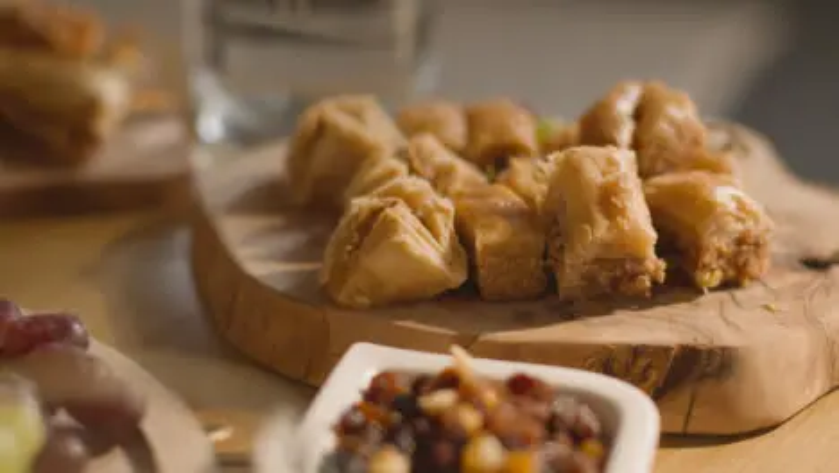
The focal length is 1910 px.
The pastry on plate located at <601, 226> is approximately 29 millimeters in width.
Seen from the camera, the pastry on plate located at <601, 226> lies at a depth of 529 millimeters.
